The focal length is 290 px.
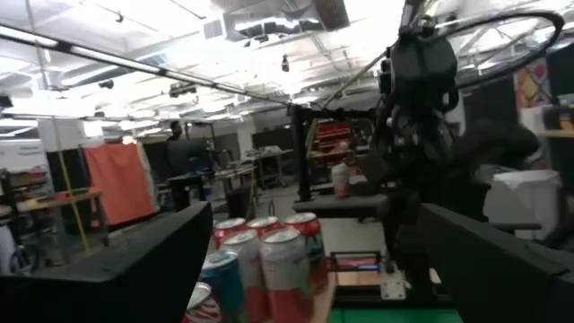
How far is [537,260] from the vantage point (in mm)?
63

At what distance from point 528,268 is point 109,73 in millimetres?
5426

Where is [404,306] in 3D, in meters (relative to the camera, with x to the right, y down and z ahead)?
(0.251, 0.312, 0.632)

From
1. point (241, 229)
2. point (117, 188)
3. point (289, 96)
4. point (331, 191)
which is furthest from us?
point (289, 96)

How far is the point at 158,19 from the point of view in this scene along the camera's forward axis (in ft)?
11.596

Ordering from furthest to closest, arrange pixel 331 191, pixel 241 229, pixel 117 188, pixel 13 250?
pixel 117 188 → pixel 13 250 → pixel 331 191 → pixel 241 229

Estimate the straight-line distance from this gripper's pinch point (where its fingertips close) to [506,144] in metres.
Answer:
0.225

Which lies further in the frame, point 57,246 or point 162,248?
point 57,246

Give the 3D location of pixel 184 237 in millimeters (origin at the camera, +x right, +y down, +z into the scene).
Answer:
(-30, 21, 83)

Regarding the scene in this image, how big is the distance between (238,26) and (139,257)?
392.8cm

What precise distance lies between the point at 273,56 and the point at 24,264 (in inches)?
173.63

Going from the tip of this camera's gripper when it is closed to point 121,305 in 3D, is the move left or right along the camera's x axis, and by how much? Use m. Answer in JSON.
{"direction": "left", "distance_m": 0.044}

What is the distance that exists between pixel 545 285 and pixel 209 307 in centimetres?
25.9

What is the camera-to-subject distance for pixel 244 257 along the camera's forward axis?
15.79 inches

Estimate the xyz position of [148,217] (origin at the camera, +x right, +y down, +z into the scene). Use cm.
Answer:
(-247.1, 93.5, 506.3)

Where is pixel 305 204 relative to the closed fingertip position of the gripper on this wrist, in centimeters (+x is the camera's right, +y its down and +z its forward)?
(5.3, 13.9, 104.7)

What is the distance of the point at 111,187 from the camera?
4.699 metres

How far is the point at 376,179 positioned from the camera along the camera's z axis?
315 mm

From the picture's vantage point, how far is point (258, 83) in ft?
17.485

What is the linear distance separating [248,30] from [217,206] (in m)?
2.737

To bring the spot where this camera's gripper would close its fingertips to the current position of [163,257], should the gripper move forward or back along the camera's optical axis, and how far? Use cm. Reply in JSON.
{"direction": "back", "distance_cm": 3.7}

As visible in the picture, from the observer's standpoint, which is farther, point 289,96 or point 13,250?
point 289,96

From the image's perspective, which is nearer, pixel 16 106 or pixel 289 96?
pixel 16 106

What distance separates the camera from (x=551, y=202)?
2331 mm

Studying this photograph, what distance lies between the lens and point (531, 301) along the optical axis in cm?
6.2

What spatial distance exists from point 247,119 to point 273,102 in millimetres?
592

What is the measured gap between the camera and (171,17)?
11.717 ft
